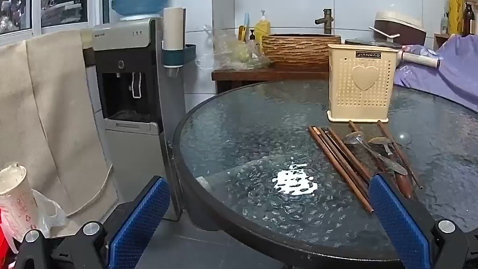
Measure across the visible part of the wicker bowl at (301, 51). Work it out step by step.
Actual size ≈ 15.1 cm
Edges: (300, 68), (301, 34)
Apparent size = √((301 − 300)² + (68 − 34)²) = 34 px
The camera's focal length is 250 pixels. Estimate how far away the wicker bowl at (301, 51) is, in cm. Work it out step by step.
Distance from the camera = focal length × actual size ÷ apparent size = 250 × 15.1 ÷ 34 = 111.0 cm
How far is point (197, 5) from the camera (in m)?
1.04
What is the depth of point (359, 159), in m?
0.36
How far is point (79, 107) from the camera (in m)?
0.81
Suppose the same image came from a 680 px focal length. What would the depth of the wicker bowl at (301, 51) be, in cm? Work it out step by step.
Distance from the camera = focal length × actual size ÷ apparent size = 680 × 15.1 ÷ 34 = 302.0 cm
